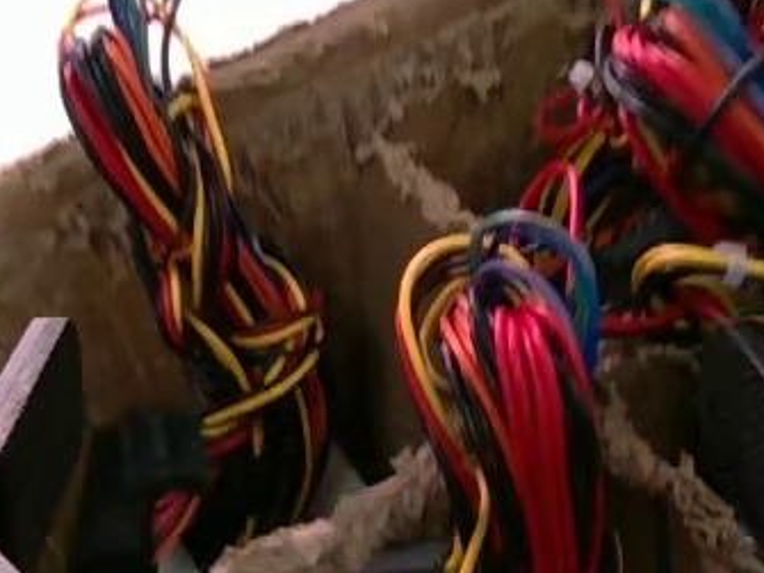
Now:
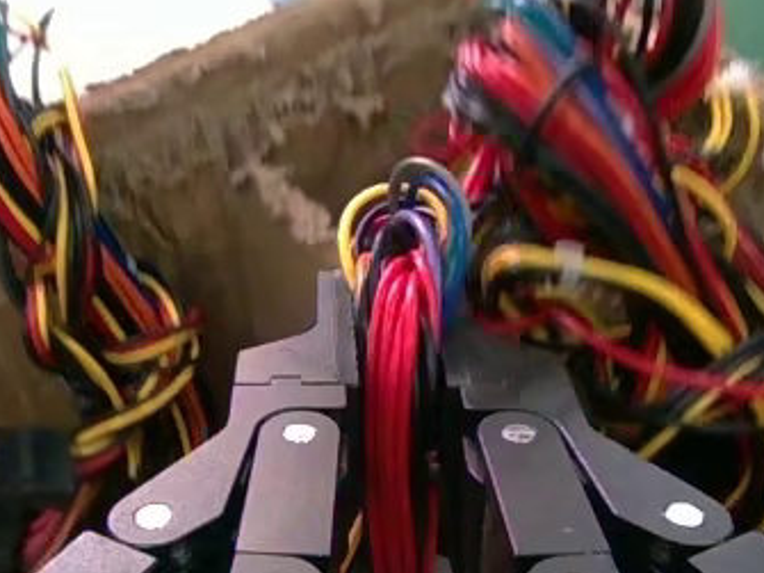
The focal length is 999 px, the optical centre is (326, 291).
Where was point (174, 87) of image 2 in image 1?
[296, 64]
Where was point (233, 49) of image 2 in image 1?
[355, 23]
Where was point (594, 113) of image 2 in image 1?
[763, 107]
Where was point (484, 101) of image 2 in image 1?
[643, 95]
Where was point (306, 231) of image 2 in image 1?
[437, 214]
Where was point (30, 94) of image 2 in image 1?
[161, 77]
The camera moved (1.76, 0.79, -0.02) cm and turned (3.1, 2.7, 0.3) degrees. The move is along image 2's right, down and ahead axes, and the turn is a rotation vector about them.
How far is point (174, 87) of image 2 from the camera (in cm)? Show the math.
Same point in image 1: (296, 64)
Lens distortion: small
With the camera's turn undone = (296, 64) rotated by (-3.1, -2.7, -0.3) degrees = (248, 120)
Disparity in x = 248 - 174 = 74 px
Pixels from centre = 248 - 326 = -78 px
Depth = (focal length * move right - pixels from centre * move ahead) / disparity = (999 * 1.76 - (-78) * (-0.02)) / 74 = (1758.24 - 1.56) / 74 = 1756.68 / 74 = 23.7 cm
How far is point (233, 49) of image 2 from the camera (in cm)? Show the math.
Same point in image 1: (355, 23)
Lens distortion: small
With the camera's turn undone = (355, 23) rotated by (-3.1, -2.7, -0.3) degrees = (307, 80)
Disparity in x = 307 - 233 = 74 px
Pixels from centre = 307 - 326 = -19 px
Depth = (focal length * move right - pixels from centre * move ahead) / disparity = (999 * 1.76 - (-19) * (-0.02)) / 74 = (1758.24 - 0.38) / 74 = 1757.86 / 74 = 23.8 cm
